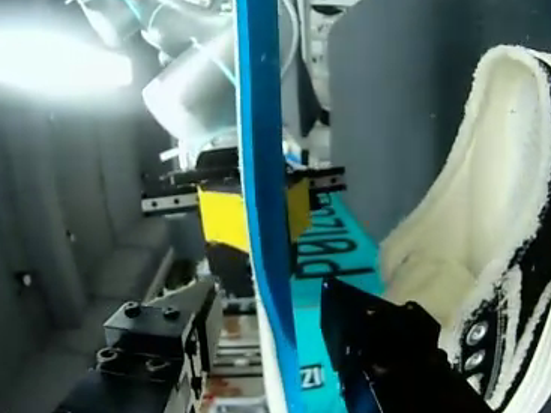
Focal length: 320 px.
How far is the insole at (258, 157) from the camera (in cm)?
7.5
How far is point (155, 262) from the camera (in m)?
4.495
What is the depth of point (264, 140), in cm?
7.5
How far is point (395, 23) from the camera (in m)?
0.330
